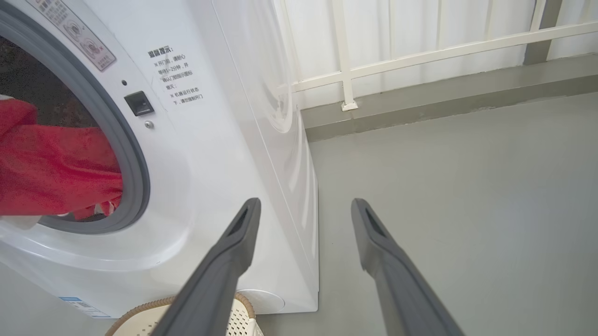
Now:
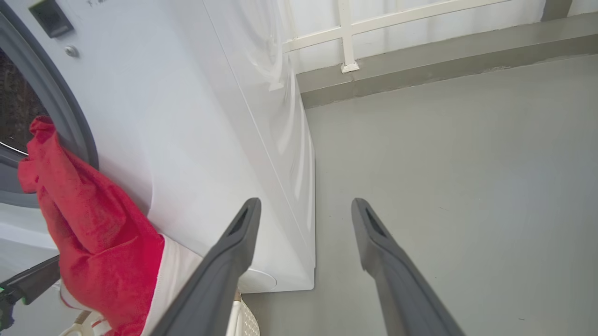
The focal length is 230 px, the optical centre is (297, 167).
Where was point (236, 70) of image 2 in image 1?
[262, 134]
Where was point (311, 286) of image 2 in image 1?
[315, 308]
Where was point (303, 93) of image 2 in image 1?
[307, 128]
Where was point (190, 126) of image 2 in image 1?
[229, 176]
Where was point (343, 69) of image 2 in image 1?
[343, 107]
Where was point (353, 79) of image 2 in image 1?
[353, 117]
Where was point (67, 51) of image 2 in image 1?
[146, 125]
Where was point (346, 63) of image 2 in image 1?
[346, 102]
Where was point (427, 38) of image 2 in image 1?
[419, 79]
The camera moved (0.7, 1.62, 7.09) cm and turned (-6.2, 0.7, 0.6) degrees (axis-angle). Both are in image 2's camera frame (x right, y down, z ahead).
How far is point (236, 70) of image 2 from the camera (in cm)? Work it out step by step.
Match in image 1: (262, 134)
Lens distortion: small
Corrected for the turn = (262, 134) rotated by (6.2, -0.7, -0.6) degrees = (258, 108)
Disparity in y = 108 - 70 = 38 px
Pixels from centre = 108 - 167 = -59 px
Depth = (focal length × move down - pixels from centre × move ahead) / disparity = (230 × 1.62 - (-59) × 7.09) / 38 = (372.6 - (-418.31)) / 38 = 790.91 / 38 = 20.8 cm
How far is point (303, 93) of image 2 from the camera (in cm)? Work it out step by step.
Match in image 1: (307, 128)
Lens distortion: small
Corrected for the turn = (307, 128) rotated by (6.2, -0.7, -0.6) degrees = (304, 102)
Disparity in y = 102 - 93 = 9 px, too small to triangulate
Depth ≈ 89.8 cm
